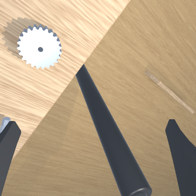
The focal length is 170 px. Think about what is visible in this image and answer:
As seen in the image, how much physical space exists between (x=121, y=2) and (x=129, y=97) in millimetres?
1358

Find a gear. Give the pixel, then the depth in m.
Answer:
[37, 40], 0.186 m

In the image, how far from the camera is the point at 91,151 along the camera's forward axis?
179.5 cm

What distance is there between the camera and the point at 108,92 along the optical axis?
1.439m

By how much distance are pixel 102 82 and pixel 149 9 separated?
24.34 inches

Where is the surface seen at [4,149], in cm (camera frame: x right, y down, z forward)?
(-5.4, 3.0, 9.9)

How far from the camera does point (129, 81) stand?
1.434 meters

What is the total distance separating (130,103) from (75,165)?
36.41 inches

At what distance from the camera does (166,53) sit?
54.36 inches

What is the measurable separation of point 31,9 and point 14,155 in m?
0.227

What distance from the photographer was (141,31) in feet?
4.022

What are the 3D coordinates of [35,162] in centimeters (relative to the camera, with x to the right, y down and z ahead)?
(-60.5, 63.2, 165.3)

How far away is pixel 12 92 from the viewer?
0.227 metres

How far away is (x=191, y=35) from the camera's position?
1.354 meters

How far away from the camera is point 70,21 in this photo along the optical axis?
0.200m
